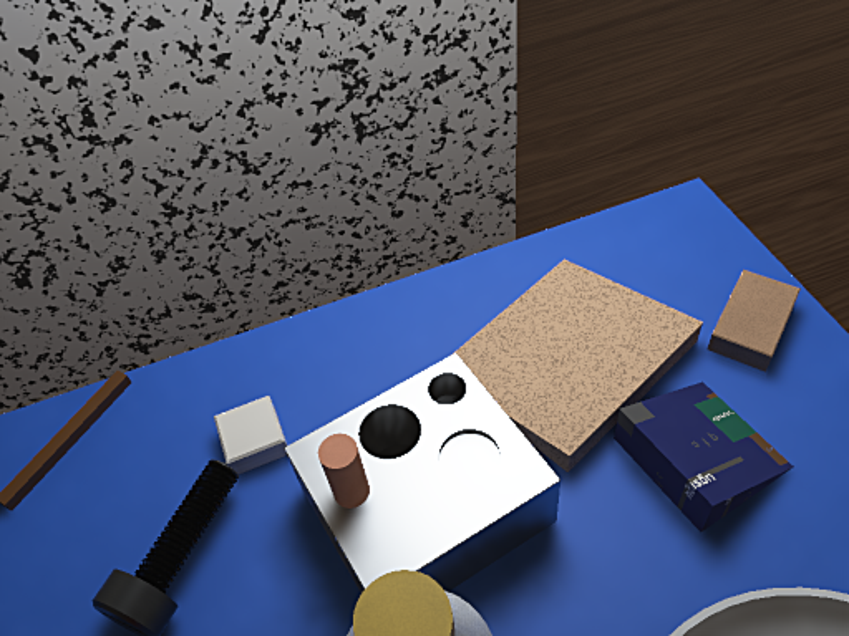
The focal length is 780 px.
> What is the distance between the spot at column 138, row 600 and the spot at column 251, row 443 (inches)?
4.1
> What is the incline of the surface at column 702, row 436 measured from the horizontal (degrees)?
25
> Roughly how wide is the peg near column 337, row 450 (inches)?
0.7
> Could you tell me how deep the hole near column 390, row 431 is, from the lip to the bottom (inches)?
1.7
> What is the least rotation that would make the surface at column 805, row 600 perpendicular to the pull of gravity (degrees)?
63
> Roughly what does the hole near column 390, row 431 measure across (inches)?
1.3
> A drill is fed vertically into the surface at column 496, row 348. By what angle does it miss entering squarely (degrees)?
10
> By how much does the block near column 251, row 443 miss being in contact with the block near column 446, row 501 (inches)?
1.0
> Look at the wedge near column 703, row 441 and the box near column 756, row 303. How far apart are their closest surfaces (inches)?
0.9
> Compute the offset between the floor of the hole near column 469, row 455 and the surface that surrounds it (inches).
0.2
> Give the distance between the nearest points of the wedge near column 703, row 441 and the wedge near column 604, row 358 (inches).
0.2
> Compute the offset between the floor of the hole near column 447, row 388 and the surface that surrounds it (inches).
0.9
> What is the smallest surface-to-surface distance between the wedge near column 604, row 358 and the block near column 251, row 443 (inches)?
4.0
